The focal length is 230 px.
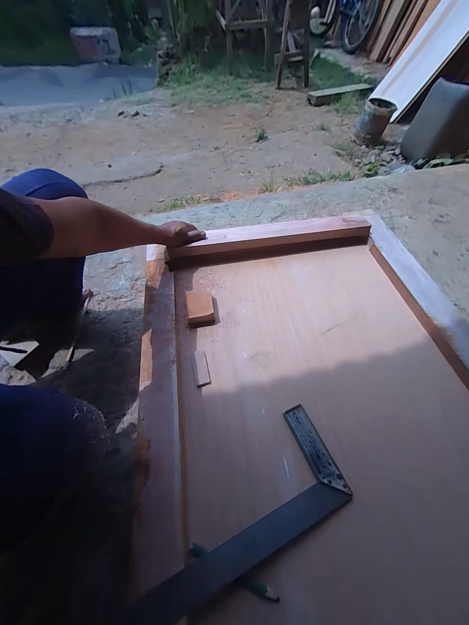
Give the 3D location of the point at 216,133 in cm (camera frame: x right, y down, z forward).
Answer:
(-13.4, -136.7, 172.9)

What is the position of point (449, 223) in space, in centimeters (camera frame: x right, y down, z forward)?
(80.7, -33.3, 85.0)

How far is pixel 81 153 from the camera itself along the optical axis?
1.66 meters

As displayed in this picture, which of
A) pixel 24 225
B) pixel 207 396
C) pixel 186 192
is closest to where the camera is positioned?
pixel 24 225

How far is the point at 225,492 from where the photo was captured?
0.38 m

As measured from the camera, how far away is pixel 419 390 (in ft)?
1.52

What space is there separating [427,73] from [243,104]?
1.37 m

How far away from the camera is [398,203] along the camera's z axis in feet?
3.03

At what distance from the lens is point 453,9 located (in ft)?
4.71

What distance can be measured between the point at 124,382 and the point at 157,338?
0.15m

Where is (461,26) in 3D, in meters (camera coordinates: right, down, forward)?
(1.403, -1.768, 1.396)

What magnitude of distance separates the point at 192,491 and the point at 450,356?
22.94 inches

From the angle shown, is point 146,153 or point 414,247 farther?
point 146,153

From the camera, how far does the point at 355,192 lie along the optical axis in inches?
37.90

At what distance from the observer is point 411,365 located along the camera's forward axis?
19.20 inches

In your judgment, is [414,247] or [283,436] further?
[414,247]

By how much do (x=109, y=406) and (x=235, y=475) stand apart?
32.6 centimetres

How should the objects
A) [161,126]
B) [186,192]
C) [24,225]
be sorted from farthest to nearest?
1. [161,126]
2. [186,192]
3. [24,225]

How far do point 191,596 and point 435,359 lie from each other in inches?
23.47

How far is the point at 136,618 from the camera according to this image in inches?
12.28

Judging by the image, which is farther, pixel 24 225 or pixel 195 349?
pixel 195 349

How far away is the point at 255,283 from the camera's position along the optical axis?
629 millimetres

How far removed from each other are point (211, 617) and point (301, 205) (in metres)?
1.09
